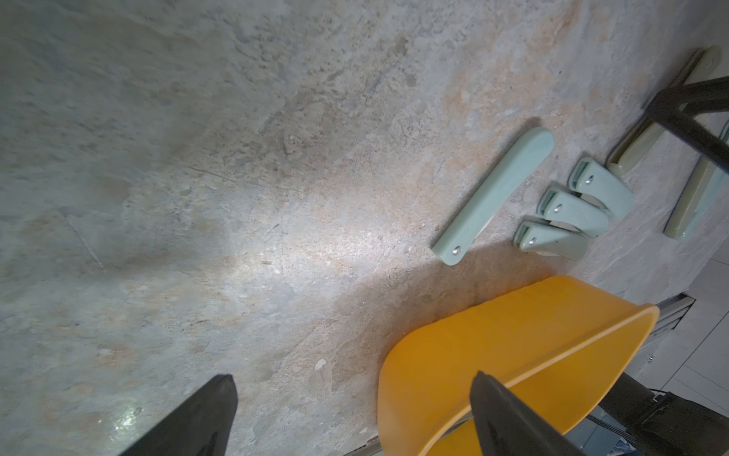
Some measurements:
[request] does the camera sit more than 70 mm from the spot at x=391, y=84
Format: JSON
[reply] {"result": true}
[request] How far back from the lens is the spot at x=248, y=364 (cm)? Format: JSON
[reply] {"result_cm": 15.1}
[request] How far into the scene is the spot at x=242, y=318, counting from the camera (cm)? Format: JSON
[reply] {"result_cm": 13.7}
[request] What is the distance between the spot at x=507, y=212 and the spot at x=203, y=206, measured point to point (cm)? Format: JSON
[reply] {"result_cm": 19.0}
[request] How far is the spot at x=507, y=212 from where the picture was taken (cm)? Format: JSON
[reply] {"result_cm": 18.4}
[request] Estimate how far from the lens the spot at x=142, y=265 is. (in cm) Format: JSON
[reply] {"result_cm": 10.8}
